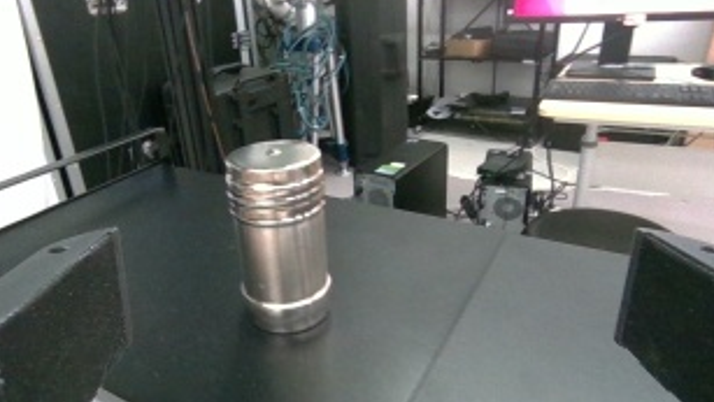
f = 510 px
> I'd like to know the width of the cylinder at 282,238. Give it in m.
0.036
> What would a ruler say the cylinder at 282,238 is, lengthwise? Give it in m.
0.087
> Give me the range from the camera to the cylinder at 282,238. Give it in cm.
20.9
